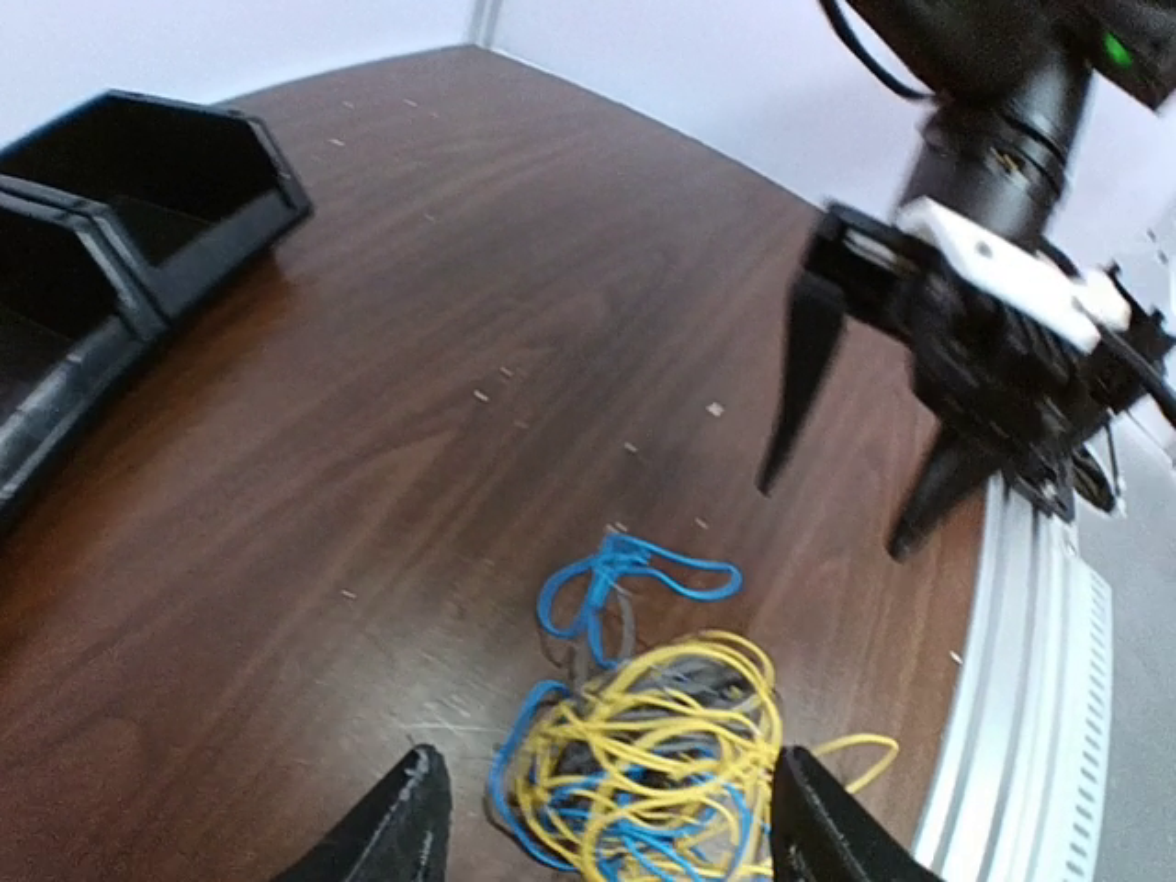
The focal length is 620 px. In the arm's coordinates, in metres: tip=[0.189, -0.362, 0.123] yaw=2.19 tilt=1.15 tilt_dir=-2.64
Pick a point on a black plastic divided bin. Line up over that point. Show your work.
Black plastic divided bin: pixel (136, 201)
Where the gripper would land: (519, 839)
Error right in the picture ≈ -0.304 m
Error up in the picture ≈ 0.313 m
Picture right, in the arm's axes = (cos(yaw), sin(yaw)) = (cos(2.19), sin(2.19)) = (-0.580, 0.814)
Picture up, in the arm's axes = (-sin(yaw), cos(yaw)) = (-0.814, -0.580)
Move = error right × picture right + error up × picture up = -0.304 × (-0.580, 0.814) + 0.313 × (-0.814, -0.580) = (-0.078, -0.429) m
New position = tip + move = (0.189, -0.362) + (-0.078, -0.429) = (0.111, -0.791) m
Length of the move = √((-0.078)² + (-0.429)²) = 0.436 m
Lined up to begin with (within 0.02 m)? 0.436 ≥ 0.02, so no
